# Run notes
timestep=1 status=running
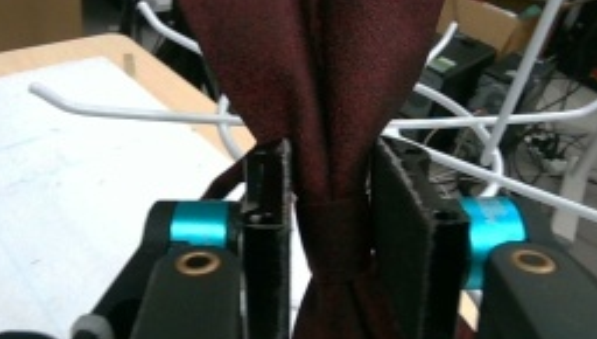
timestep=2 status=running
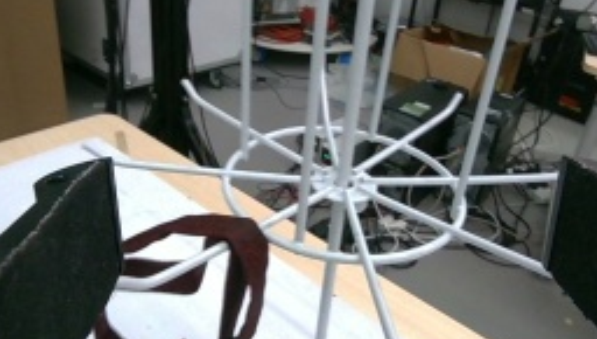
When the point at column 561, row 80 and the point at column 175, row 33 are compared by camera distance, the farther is the point at column 561, row 80.
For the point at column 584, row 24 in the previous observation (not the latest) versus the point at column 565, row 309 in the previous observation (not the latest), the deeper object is the point at column 584, row 24 in the previous observation (not the latest).
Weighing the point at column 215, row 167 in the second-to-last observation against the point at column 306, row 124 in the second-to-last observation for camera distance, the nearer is the point at column 306, row 124 in the second-to-last observation.
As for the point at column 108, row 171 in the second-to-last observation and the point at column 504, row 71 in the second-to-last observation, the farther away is the point at column 504, row 71 in the second-to-last observation.
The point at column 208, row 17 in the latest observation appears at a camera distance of 2.35 meters.
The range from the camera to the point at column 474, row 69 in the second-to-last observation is 1.60 meters.
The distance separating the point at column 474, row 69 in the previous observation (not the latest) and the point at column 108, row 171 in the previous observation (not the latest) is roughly 1.39 meters.
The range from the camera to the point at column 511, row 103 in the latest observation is 1.75 meters.
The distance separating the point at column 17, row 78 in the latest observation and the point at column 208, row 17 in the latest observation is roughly 0.88 meters.
